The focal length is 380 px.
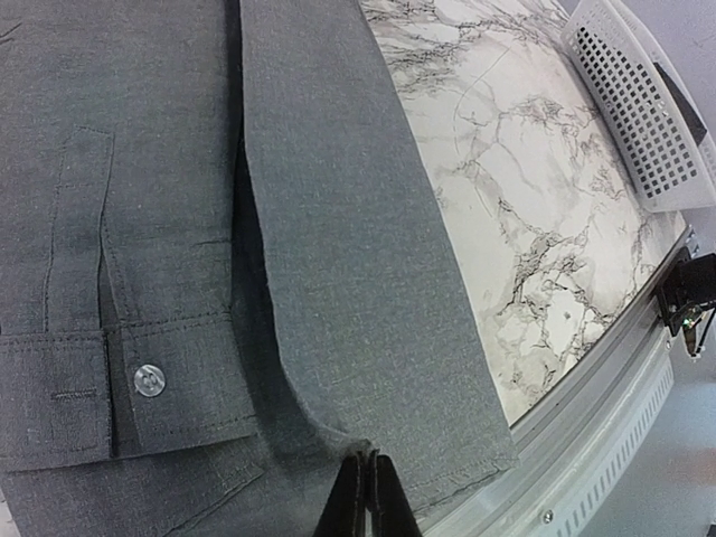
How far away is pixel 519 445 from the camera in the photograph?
0.207m

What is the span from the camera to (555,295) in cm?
25.1

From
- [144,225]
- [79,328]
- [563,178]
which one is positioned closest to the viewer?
[79,328]

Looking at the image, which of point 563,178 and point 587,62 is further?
point 587,62

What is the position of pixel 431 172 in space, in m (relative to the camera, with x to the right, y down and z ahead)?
(0.041, -0.064, 0.226)

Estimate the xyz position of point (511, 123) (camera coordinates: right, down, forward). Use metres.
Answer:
(0.124, -0.129, 0.286)

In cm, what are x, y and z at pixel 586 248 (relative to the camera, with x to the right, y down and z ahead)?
(19.2, -2.3, 28.8)

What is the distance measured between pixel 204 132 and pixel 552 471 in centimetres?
29.1

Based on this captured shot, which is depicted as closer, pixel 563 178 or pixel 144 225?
pixel 144 225

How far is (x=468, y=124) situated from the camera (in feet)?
0.844

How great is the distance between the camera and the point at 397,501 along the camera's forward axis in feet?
0.224

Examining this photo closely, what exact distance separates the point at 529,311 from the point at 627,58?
0.353 metres

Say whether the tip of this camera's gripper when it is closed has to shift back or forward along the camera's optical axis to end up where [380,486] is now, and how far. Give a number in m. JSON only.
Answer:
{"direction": "back", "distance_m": 0.018}

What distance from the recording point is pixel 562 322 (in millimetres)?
247

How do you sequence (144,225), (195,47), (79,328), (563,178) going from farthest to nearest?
(563,178) > (195,47) > (144,225) > (79,328)

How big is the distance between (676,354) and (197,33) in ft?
1.828

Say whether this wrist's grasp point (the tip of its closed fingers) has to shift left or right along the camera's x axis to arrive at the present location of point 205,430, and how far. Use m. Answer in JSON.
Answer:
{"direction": "left", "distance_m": 0.059}

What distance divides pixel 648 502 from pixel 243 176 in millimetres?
456

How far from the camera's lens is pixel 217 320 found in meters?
0.137

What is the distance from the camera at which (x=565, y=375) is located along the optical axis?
0.782ft

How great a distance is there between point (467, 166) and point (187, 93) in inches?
7.06

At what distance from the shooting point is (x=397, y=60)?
0.244m

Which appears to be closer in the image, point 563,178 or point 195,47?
point 195,47

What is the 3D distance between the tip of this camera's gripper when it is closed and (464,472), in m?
0.067

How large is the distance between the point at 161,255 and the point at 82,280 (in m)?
0.035

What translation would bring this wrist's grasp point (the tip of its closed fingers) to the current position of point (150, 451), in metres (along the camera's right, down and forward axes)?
(-0.078, 0.010, 0.018)

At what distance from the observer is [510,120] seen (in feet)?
0.938
